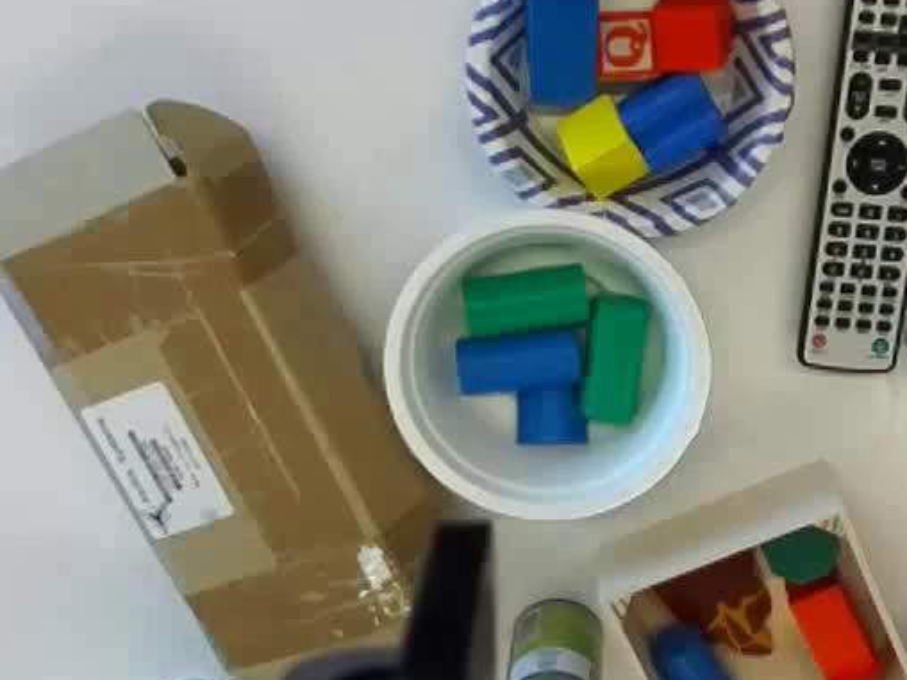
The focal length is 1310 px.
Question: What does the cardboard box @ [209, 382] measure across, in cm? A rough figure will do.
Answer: About 14 cm.

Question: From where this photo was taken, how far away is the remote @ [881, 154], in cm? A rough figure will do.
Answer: About 64 cm.

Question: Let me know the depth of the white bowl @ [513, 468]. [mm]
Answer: About 667 mm.

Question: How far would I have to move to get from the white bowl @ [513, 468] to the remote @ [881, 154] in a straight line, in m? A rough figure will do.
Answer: About 0.24 m.

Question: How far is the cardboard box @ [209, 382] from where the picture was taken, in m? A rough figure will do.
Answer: About 0.61 m.

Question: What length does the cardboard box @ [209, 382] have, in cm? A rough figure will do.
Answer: About 27 cm.

